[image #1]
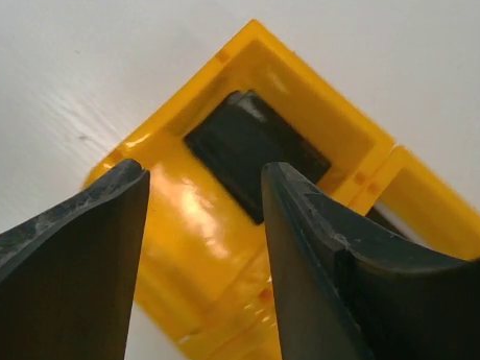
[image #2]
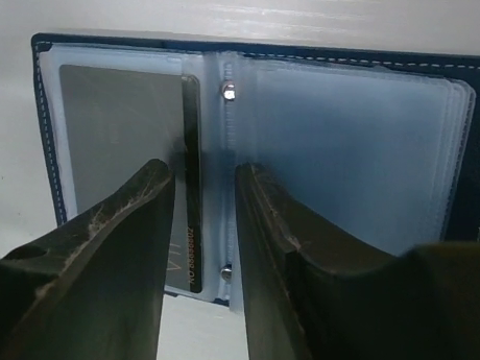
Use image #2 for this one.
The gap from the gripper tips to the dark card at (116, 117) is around 4.0 cm.
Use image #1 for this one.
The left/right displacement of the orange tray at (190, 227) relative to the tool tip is 1.3 cm to the left.
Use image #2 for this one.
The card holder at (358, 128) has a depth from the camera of 13.1 cm.
